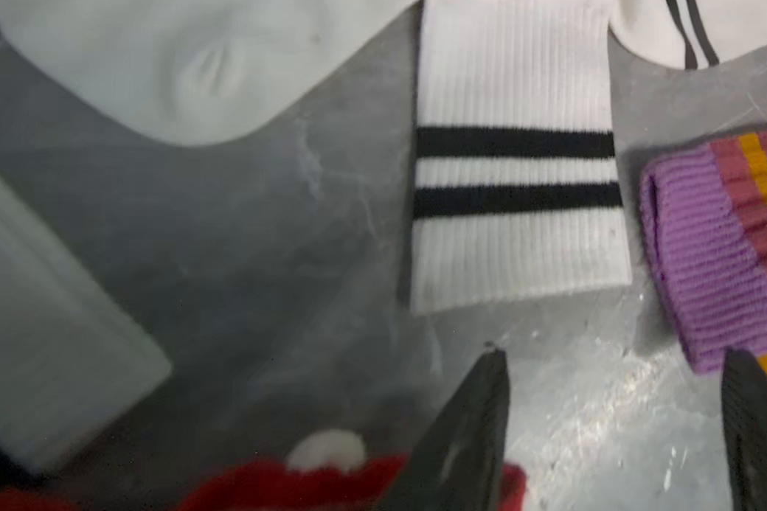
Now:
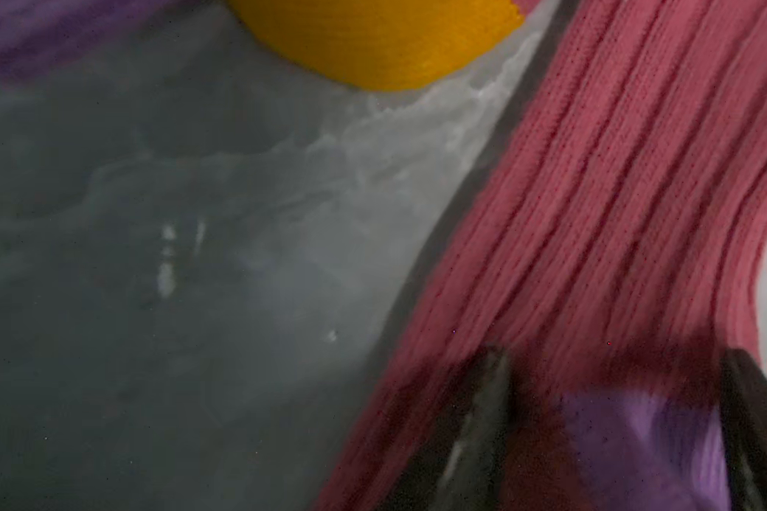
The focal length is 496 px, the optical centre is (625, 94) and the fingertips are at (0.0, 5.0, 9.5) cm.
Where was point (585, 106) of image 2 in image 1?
out of view
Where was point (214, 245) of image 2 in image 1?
[688, 465]
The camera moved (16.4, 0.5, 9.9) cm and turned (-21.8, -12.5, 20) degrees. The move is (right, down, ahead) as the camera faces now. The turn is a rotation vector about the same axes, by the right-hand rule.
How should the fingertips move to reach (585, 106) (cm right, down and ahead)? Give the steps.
In image 1: out of view, so can't triangulate
Depth by eye: about 9.9 cm
Right of the camera = (x - centre x) * depth / focal length = (585 - 625) * 9.9 / 496 = -0.8 cm
Down from the camera = (y - centre y) * depth / focal length = (106 - 94) * 9.9 / 496 = 0.2 cm
From the fingertips = (right, down, depth) - fingertips = (-0.8, 0.2, 9.9) - (0.0, 5.0, 9.5) = (-0.8, -4.8, 0.4) cm
Between the fingers? no
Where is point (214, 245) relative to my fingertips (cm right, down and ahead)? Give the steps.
In image 1: (688, 465)
Lens distortion: small
With the camera's turn undone = (688, 465) rotated by (21.8, 12.5, -20) degrees = (864, 190)
Disparity in x = 864 - 214 = 650 px
Pixels from centre = 864 - 625 = 239 px
Depth = (focal length * move right - pixels from centre * move ahead) / disparity = (496 * 16.4 - 239 * 9.9) / 650 = (8134.4 - 2366.1) / 650 = 5768.3 / 650 = 8.9 cm
Right of the camera: about -7.3 cm
Down from the camera: about 2.5 cm
From the fingertips = (right, down, depth) - fingertips = (-7.3, 2.5, 8.9) - (0.0, 5.0, 9.5) = (-7.3, -2.5, -0.6) cm
Between the fingers? no
